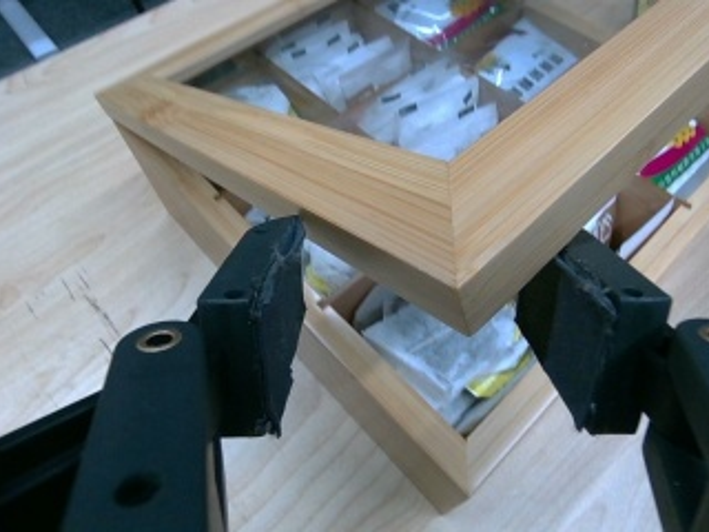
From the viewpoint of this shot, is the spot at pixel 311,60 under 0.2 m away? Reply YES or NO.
NO
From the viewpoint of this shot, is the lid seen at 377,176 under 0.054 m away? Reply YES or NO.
NO
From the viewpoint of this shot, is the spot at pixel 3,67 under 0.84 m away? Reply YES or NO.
NO
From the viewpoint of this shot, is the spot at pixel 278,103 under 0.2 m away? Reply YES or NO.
NO
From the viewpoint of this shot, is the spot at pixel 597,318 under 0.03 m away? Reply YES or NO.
NO
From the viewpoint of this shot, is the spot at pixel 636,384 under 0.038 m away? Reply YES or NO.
NO
